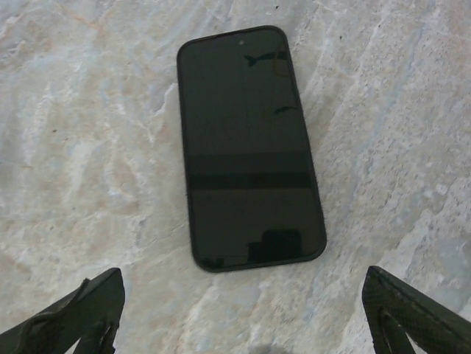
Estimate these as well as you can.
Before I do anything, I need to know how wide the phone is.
Just about 75 mm.
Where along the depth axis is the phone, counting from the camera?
Roughly 160 mm from the viewpoint.
